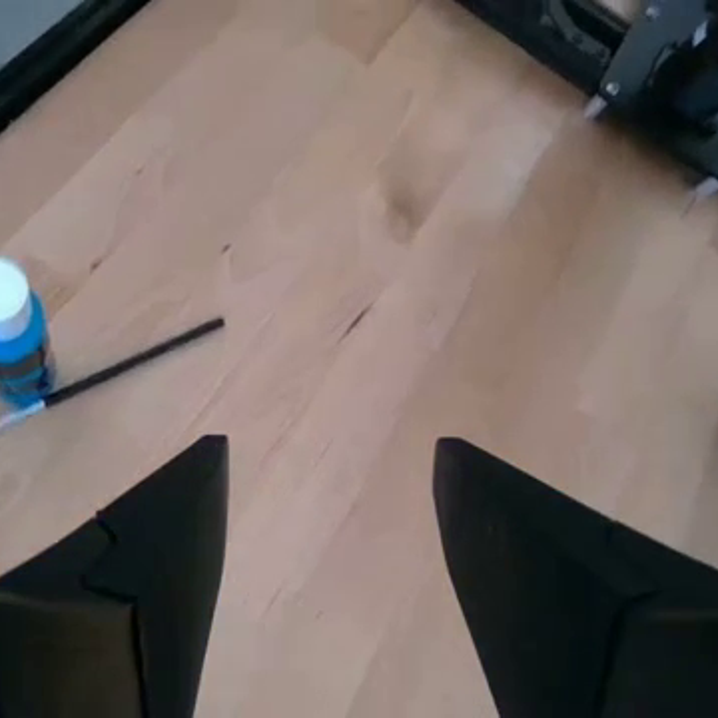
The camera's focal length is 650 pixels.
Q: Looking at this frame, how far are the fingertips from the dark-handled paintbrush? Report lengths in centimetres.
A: Approx. 25 centimeters.
